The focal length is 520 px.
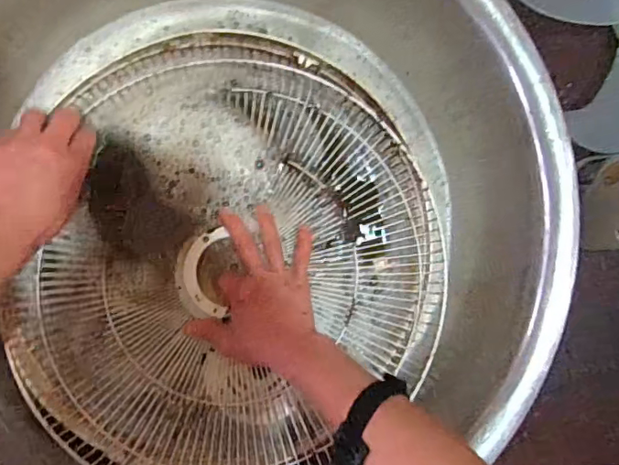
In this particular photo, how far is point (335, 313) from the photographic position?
58.7 cm

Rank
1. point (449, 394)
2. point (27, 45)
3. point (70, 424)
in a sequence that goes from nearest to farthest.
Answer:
point (70, 424) < point (449, 394) < point (27, 45)

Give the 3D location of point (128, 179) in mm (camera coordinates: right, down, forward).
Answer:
(-199, -59, 574)

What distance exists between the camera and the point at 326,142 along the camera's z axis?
58.9cm

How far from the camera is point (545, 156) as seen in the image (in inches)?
19.01

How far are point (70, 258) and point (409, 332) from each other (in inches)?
14.67

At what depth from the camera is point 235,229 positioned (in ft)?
1.909

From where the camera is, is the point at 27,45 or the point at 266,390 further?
the point at 27,45

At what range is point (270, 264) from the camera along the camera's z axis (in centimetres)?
57.2

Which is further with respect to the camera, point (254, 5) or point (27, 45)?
point (27, 45)

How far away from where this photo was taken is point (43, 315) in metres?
0.550

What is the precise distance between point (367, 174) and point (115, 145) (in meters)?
0.279

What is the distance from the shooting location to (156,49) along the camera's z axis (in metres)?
0.543

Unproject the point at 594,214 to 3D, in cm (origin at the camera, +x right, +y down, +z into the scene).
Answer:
(32.9, -2.1, 60.9)

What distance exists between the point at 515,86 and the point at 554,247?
15.2cm

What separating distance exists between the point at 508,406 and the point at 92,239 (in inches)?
17.78

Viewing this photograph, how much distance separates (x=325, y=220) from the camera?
587mm

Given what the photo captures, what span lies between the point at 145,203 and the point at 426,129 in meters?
0.330

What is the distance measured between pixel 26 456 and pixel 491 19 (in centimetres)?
59.2

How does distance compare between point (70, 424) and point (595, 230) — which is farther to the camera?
point (595, 230)

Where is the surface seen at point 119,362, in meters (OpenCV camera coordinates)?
(-0.201, 0.137, 0.558)

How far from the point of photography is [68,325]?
555 millimetres

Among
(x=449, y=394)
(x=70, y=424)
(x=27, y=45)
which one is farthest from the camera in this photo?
(x=27, y=45)
